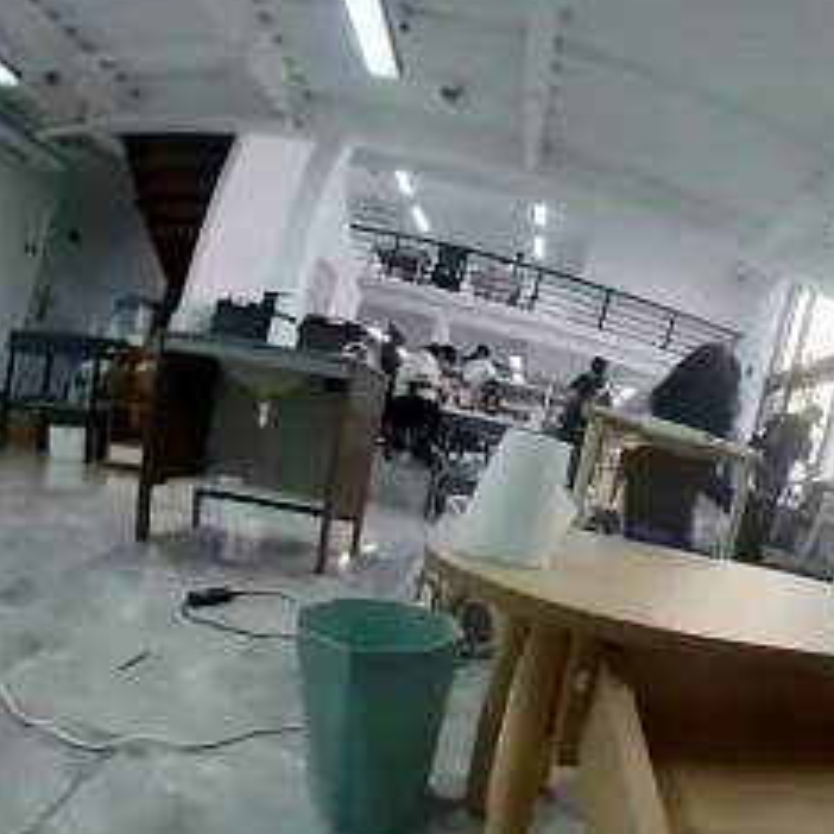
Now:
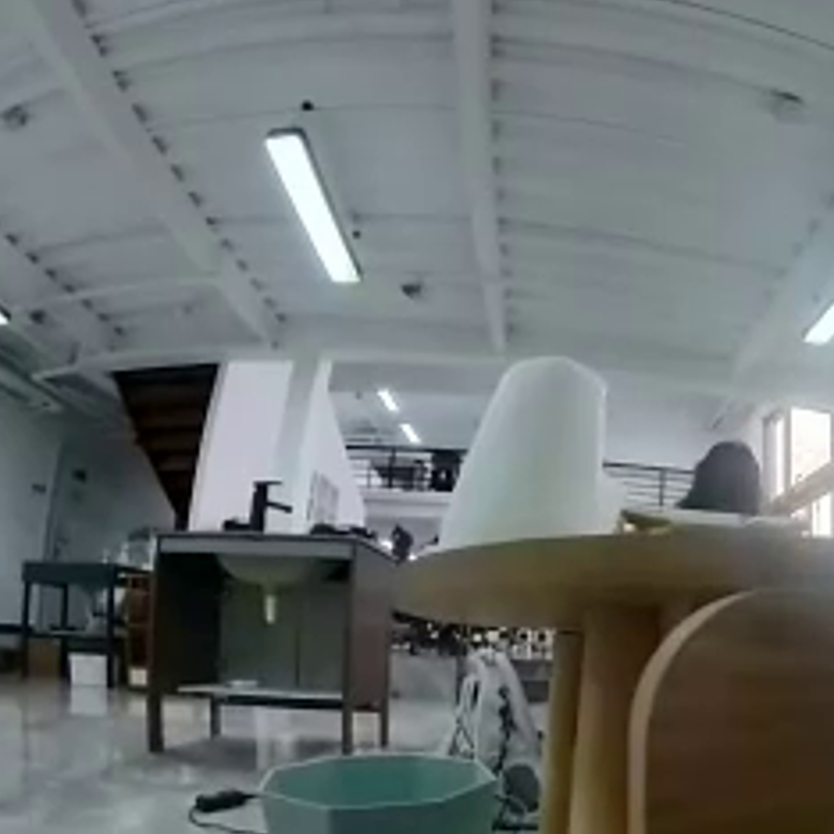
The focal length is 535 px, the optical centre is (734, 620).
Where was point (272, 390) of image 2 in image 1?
[288, 169]
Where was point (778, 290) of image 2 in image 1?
[831, 174]
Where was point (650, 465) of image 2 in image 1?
[661, 303]
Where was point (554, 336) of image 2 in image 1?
[588, 163]
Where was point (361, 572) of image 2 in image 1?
[356, 392]
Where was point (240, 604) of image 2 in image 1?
[234, 405]
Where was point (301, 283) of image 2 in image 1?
[336, 68]
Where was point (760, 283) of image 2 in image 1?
[815, 164]
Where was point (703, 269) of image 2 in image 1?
[760, 135]
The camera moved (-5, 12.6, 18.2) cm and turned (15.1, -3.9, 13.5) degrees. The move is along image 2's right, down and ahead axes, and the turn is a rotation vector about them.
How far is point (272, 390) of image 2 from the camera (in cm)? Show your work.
Same point in image 1: (288, 169)
Lens distortion: too large to triangulate
Estimated depth ≈ 347.2 cm
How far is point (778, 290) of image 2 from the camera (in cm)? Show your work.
Same point in image 1: (831, 174)
Lens distortion: too large to triangulate
Estimated depth ≈ 338.3 cm
